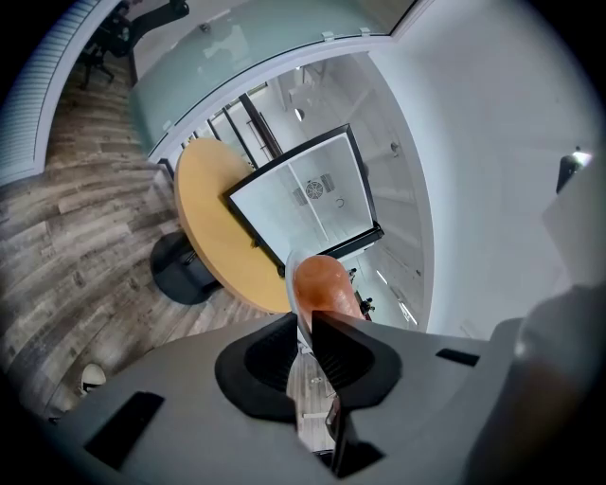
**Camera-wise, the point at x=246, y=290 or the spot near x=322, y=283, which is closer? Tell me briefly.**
The spot near x=322, y=283 is in front.

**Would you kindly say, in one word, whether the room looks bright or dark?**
Bright

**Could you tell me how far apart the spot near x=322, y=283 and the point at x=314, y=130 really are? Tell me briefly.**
My estimate is 453.6 centimetres.

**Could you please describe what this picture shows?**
A fisheye view from a gripper with black fingers shows a rounded orange-brown object near its fingertips, with a tan table, a black-framed panel, a wood-look floor and glass partitions in an office-like room.

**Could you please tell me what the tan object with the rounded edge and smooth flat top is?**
A table

